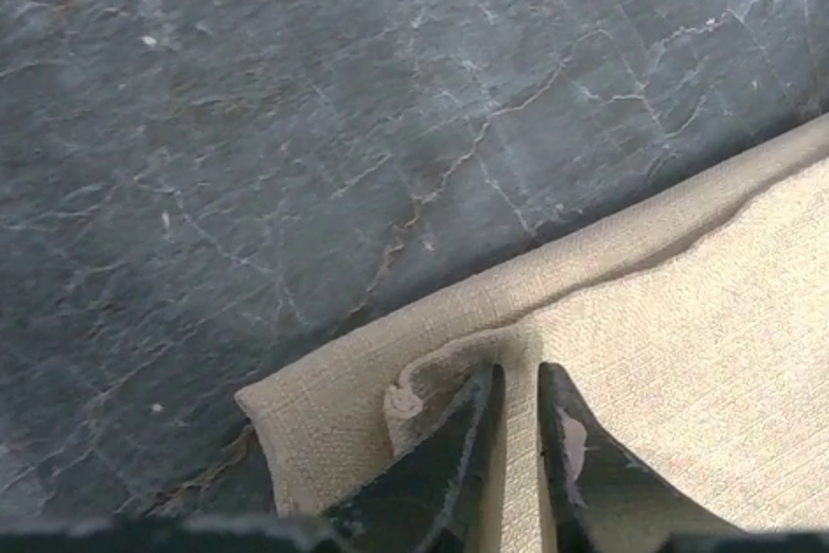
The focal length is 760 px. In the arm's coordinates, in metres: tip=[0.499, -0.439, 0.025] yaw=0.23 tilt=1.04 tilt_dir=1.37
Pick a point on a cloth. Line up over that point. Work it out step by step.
Cloth: at (754, 312)
Where the gripper would land: (492, 379)
Offset right in the image ≈ 0.076 m
Offset up in the image ≈ 0.012 m
Image right, in the arm's axes = (cos(yaw), sin(yaw)) = (cos(0.23), sin(0.23)) = (0.974, 0.228)
Image up, in the arm's axes = (-sin(yaw), cos(yaw)) = (-0.228, 0.974)
Move = offset right · image right + offset up · image up = 0.076 · (0.974, 0.228) + 0.012 · (-0.228, 0.974) = (0.071, 0.029) m
New position = tip + move = (0.499, -0.439) + (0.071, 0.029) = (0.570, -0.410) m
Distance to move = √(0.071² + 0.029²) = 0.077 m
Lined up before the move (within 0.02 m)? 0.077 ≥ 0.02, so no
